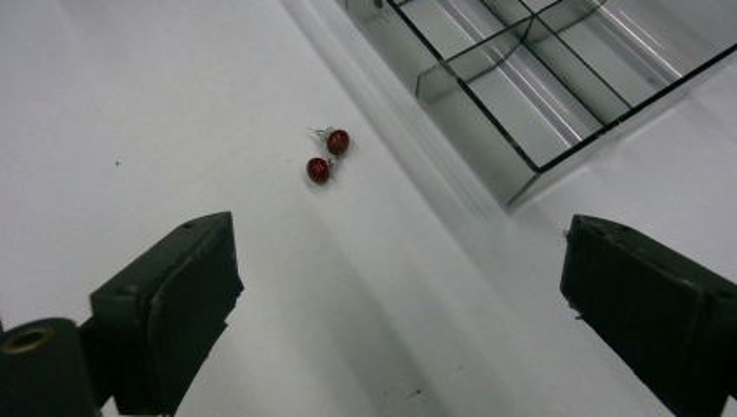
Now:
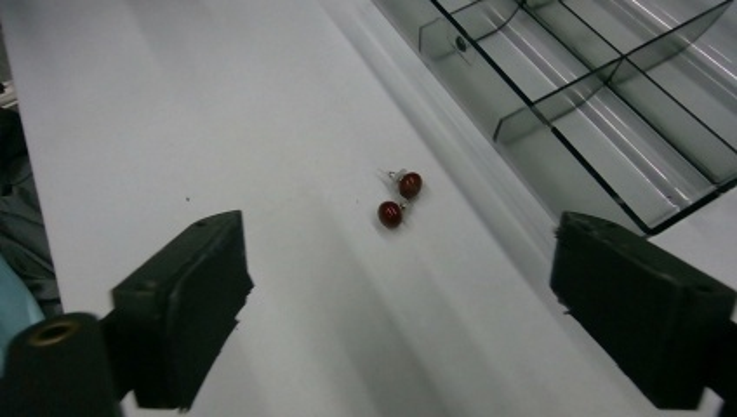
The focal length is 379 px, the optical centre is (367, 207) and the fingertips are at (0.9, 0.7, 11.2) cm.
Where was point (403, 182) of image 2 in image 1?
[330, 139]
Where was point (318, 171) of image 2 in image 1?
[249, 131]
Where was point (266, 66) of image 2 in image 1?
[196, 29]
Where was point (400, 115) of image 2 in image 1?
[330, 75]
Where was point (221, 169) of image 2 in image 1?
[151, 133]
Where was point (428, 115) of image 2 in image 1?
[357, 75]
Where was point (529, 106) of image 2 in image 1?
[440, 62]
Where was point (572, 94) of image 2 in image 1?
[491, 52]
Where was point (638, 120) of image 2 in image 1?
[551, 78]
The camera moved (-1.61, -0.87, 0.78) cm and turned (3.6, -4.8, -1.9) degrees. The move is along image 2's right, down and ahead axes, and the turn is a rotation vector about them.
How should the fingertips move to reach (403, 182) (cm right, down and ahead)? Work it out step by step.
Same point in image 1: (330, 139)
Lens distortion: small
With the camera's turn undone = (330, 139) rotated by (-3.6, 4.8, 1.9) degrees = (364, 163)
Parallax in x = 364 − 403 = -39 px
Pixels from centre = 364 − 367 = -3 px
Depth = (focal length × move right − pixels from centre × move ahead) ÷ parallax = (379 × (-1.61) − (-3) × 0.78) ÷ (-39) = (-610.19 − (-2.34)) ÷ (-39) = -607.85 ÷ (-39) = 15.6 cm
Right of the camera = (x − centre x) × depth ÷ focal length = (403 − 367) × 15.6 ÷ 379 = 1.5 cm
Down from the camera = (y − centre y) × depth ÷ focal length = (182 − 207) × 15.6 ÷ 379 = -1.0 cm
From the fingertips = (right, down, depth) − fingertips = (1.5, -1.0, 15.6) − (0.9, 0.7, 11.2) = (0.6, -1.7, 4.4) cm
Would closing now pinch that exact spot? no
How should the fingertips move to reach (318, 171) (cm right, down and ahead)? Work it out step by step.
Same point in image 1: (249, 131)
Lens distortion: small
With the camera's turn undone = (249, 131) rotated by (-3.6, 4.8, 1.9) degrees = (286, 154)
Parallax in x = 286 − 318 = -32 px
Pixels from centre = 286 − 367 = -81 px
Depth = (focal length × move right − pixels from centre × move ahead) ÷ parallax = (379 × (-1.61) − (-81) × 0.78) ÷ (-32) = (-610.19 − (-63.18)) ÷ (-32) = -547.01 ÷ (-32) = 17.1 cm
Right of the camera = (x − centre x) × depth ÷ focal length = (318 − 367) × 17.1 ÷ 379 = -2.2 cm
Down from the camera = (y − centre y) × depth ÷ focal length = (171 − 207) × 17.1 ÷ 379 = -1.6 cm
From the fingertips = (right, down, depth) − fingertips = (-2.2, -1.6, 17.1) − (0.9, 0.7, 11.2) = (-3.1, -2.3, 5.9) cm
Would closing now pinch that exact spot? no
